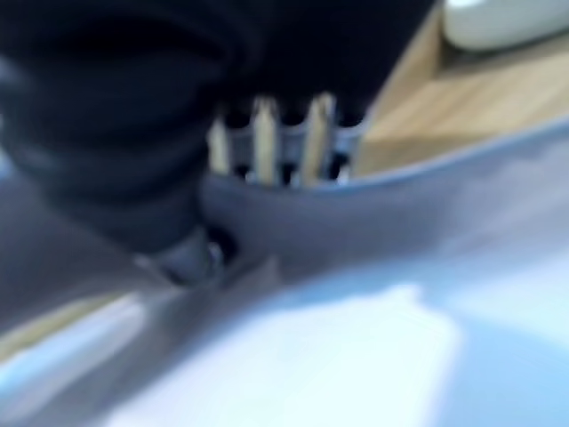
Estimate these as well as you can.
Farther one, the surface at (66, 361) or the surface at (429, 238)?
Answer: The surface at (66, 361).
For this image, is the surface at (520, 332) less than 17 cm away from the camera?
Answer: Yep.
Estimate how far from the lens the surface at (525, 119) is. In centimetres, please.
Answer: 16.7 cm.
